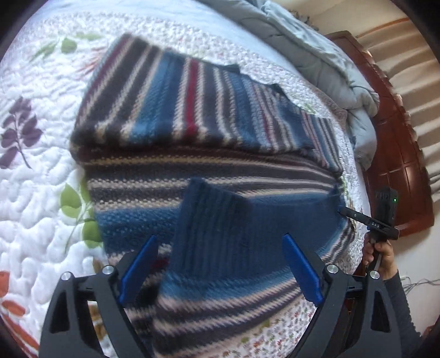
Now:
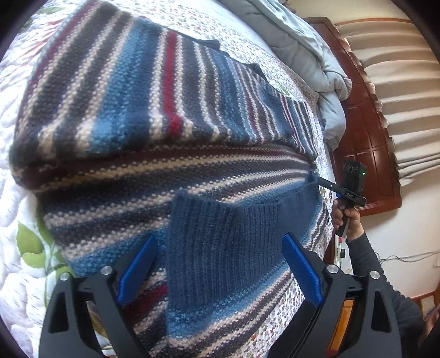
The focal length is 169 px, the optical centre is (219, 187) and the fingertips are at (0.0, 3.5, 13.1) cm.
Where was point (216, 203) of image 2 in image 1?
[224, 190]
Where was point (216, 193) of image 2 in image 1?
[226, 187]
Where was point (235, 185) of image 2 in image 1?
[245, 183]
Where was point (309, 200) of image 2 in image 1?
[331, 212]
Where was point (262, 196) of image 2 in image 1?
[273, 198]
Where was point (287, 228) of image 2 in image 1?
[300, 233]
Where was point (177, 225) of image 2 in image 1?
[187, 202]
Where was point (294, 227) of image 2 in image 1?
[309, 234]
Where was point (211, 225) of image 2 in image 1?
[217, 208]
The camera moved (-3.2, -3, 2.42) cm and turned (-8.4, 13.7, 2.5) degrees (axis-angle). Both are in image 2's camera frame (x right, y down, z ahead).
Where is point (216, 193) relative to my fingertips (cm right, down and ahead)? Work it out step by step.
In image 1: (226, 187)
Lens distortion: small
Without the rotation = (226, 187) rotated by (8.4, -13.7, -2.5) degrees = (184, 162)
Disparity in x = 184 - 216 = -32 px
Pixels from centre = 184 - 219 = -35 px
Depth = (focal length * move right - pixels from centre * move ahead) / disparity = (169 * (-3.2) - (-35) * 2.42) / (-32) = (-540.8 - (-84.7)) / (-32) = -456.1 / (-32) = 14.3 cm
Right of the camera = (x - centre x) * depth / focal length = (216 - 219) * 14.3 / 169 = -0.3 cm
Down from the camera = (y - centre y) * depth / focal length = (193 - 187) * 14.3 / 169 = 0.5 cm
From the fingertips = (right, down, depth) - fingertips = (-0.3, 0.5, 14.3) - (0.0, 3.5, 13.1) = (-0.3, -3.0, 1.2) cm
Between the fingers? no
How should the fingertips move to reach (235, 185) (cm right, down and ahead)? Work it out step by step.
In image 1: (245, 183)
Lens distortion: small
Without the rotation = (245, 183) rotated by (8.4, -13.7, -2.5) degrees = (204, 158)
Disparity in x = 204 - 235 = -31 px
Pixels from centre = 204 - 219 = -15 px
Depth = (focal length * move right - pixels from centre * move ahead) / disparity = (169 * (-3.2) - (-15) * 2.42) / (-31) = (-540.8 - (-36.3)) / (-31) = -504.5 / (-31) = 16.3 cm
Right of the camera = (x - centre x) * depth / focal length = (235 - 219) * 16.3 / 169 = 1.5 cm
Down from the camera = (y - centre y) * depth / focal length = (185 - 187) * 16.3 / 169 = -0.2 cm
From the fingertips = (right, down, depth) - fingertips = (1.5, -0.2, 16.3) - (0.0, 3.5, 13.1) = (1.5, -3.7, 3.2) cm
Between the fingers? no
